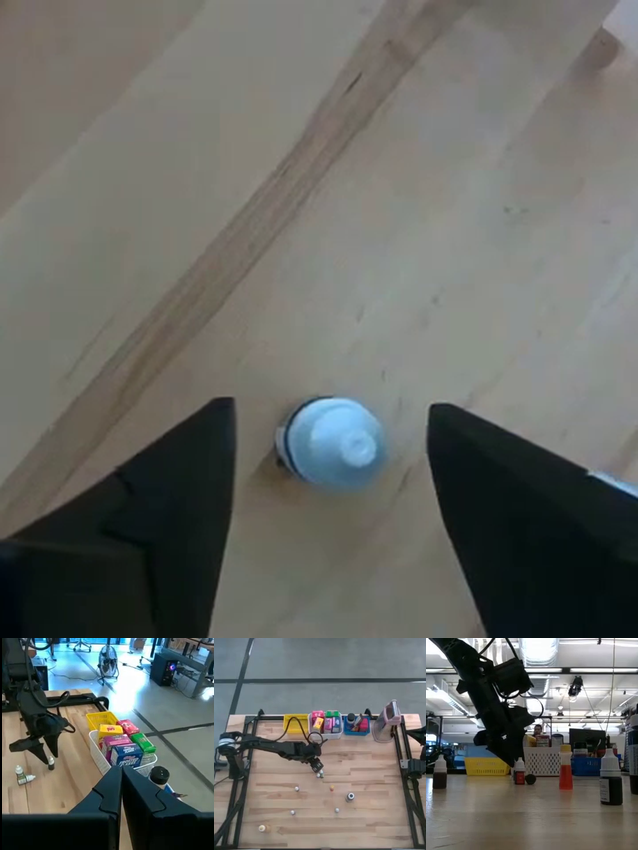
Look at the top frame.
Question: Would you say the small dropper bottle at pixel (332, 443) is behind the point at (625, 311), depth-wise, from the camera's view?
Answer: No

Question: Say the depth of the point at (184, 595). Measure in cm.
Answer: 7 cm

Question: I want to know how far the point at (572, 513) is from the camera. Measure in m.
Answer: 0.07 m

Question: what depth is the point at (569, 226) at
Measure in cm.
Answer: 16 cm

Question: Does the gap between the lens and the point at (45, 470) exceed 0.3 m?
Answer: No

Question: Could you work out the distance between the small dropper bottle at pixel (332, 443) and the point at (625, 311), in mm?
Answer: 102 mm

